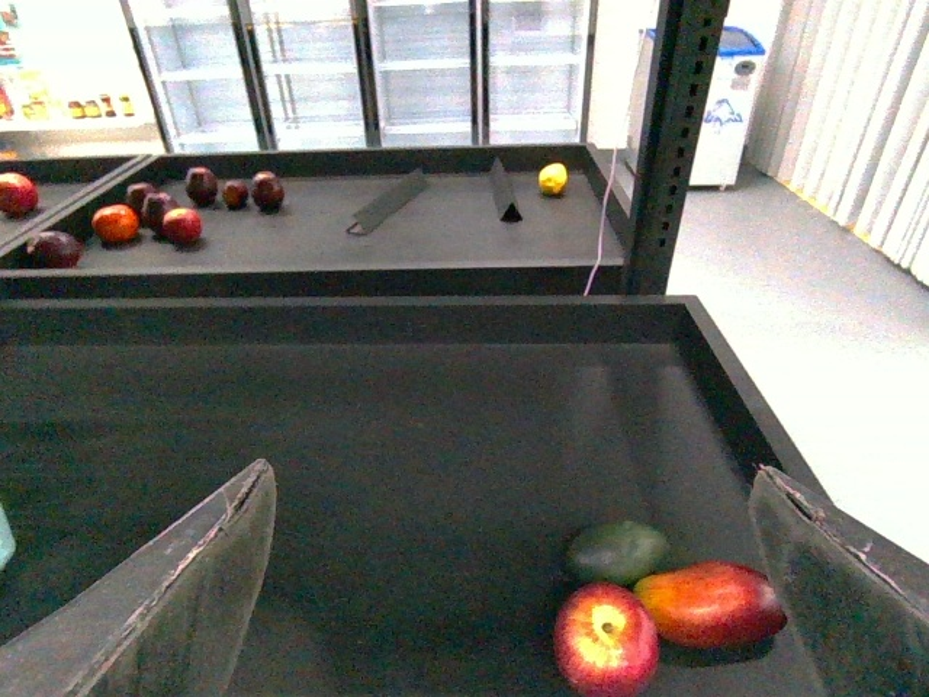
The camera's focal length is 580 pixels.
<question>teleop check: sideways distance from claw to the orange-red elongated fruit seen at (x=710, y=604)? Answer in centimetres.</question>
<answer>right by 18.8 cm</answer>
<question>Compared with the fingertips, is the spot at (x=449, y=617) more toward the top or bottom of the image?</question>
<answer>bottom</answer>
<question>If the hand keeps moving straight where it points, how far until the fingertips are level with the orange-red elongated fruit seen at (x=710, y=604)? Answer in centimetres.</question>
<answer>22.2 cm</answer>
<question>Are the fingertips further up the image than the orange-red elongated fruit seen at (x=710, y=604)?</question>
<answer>yes</answer>
